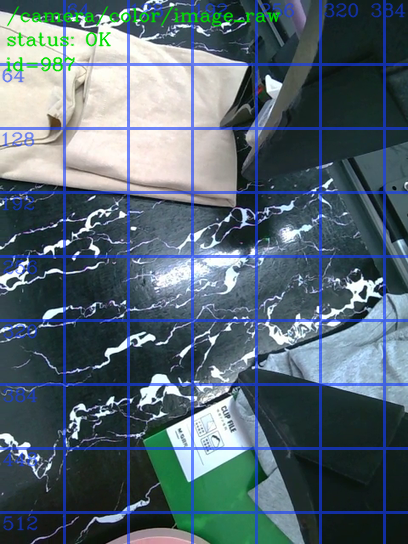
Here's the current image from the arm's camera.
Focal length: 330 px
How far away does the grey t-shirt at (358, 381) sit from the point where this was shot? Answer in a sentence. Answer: I'd say 31.0 centimetres.
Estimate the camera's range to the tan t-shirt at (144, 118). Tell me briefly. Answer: 39.8 centimetres, roughly.
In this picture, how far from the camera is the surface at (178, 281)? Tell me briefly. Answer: 36.3 centimetres from the camera.
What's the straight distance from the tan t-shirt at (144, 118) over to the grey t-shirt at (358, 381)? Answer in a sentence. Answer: I'd say 37.2 centimetres.
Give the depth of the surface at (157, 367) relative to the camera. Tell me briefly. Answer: About 33.7 centimetres from the camera.
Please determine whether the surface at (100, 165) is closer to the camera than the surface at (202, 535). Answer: No
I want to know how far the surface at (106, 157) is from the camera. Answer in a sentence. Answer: The depth is 37.4 centimetres.
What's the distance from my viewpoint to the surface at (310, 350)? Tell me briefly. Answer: Somewhere near 32.9 centimetres.
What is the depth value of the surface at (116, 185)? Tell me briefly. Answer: About 37.2 centimetres from the camera.
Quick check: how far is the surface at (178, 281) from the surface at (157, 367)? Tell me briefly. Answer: Roughly 9.2 centimetres in a straight line.
